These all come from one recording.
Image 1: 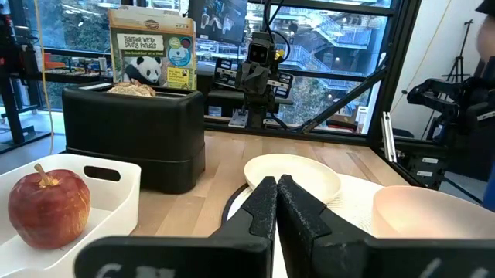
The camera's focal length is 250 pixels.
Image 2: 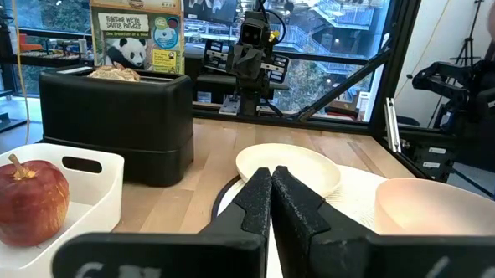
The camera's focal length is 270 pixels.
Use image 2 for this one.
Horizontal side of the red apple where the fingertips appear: right
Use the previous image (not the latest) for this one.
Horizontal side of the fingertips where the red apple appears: left
